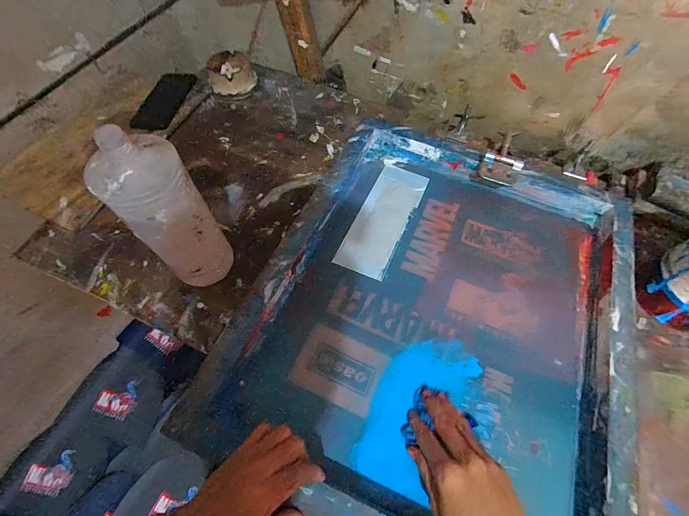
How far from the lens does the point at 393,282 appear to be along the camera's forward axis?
1.537ft

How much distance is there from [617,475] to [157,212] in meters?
0.527

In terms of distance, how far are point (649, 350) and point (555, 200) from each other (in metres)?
0.250

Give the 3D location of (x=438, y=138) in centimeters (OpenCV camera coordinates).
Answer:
(16.5, -21.0, 57.0)

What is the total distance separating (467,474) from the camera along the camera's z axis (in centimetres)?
28.9

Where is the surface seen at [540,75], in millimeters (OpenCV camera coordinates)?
(326, -303, 540)

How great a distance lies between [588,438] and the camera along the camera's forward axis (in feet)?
1.218

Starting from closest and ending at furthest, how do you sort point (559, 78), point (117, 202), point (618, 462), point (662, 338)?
1. point (117, 202)
2. point (618, 462)
3. point (662, 338)
4. point (559, 78)

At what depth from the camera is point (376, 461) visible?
1.157ft

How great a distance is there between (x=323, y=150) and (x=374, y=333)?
0.354 m

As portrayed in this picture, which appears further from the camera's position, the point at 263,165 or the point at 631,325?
the point at 263,165

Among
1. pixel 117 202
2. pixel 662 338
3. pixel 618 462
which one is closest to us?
pixel 117 202

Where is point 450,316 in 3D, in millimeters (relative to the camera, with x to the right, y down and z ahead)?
(146, 81, 447)

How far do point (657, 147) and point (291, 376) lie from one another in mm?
693

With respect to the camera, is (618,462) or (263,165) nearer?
(618,462)

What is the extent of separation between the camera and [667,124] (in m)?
0.517

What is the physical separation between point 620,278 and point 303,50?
0.671m

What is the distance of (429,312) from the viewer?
1.476 ft

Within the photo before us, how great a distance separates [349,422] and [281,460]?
0.350 feet

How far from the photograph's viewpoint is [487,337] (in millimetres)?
432

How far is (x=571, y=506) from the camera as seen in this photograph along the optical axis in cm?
34.6

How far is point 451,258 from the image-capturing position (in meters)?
0.488
